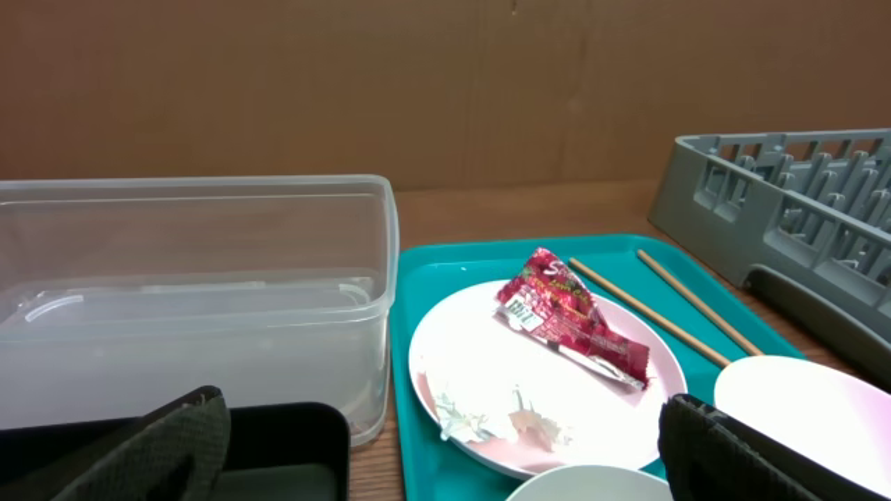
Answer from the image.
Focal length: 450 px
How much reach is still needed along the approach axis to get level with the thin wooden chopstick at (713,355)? 20.3 centimeters
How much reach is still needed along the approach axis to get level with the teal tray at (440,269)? 31.9 centimeters
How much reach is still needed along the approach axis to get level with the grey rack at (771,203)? 31.2 centimeters
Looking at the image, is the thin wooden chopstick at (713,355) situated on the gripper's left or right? right
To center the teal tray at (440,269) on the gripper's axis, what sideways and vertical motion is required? left: 0.6 centimeters; down: 13.8 centimeters
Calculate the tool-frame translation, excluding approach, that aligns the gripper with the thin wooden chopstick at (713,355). right: 20.4 centimeters; down: 15.0 centimeters
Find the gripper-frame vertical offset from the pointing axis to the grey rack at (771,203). down: 6.7 centimeters
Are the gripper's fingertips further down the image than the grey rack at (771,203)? yes
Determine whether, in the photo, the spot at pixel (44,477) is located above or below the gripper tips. below
